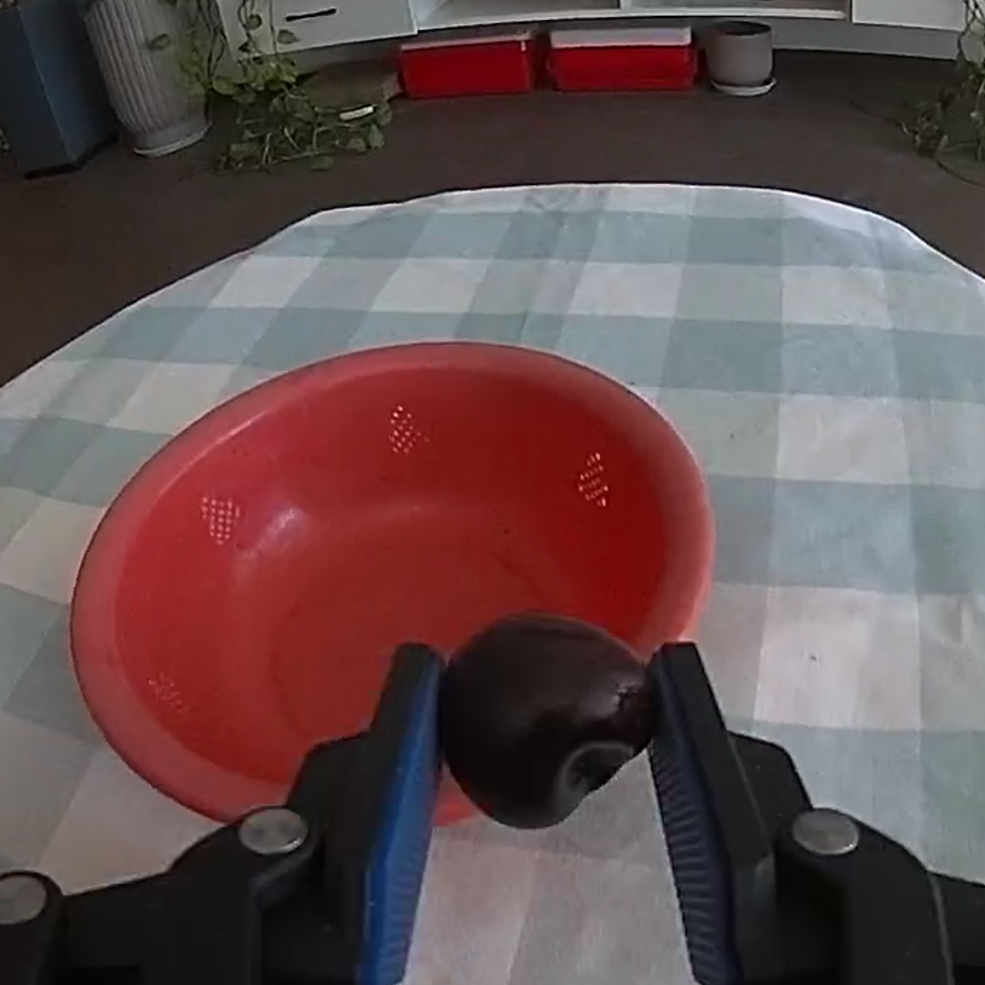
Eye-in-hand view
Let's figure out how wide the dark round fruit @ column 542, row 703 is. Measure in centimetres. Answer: 2.8 centimetres.
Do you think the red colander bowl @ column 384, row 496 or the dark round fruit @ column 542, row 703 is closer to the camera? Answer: The dark round fruit.
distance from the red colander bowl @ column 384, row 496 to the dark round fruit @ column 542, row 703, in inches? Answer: 9.3 inches.
